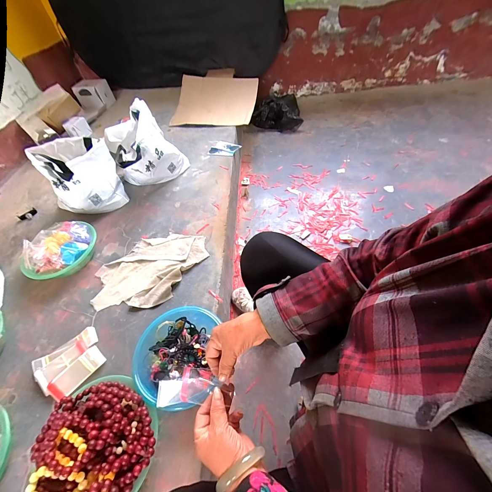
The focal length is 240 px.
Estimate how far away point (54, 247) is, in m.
0.79
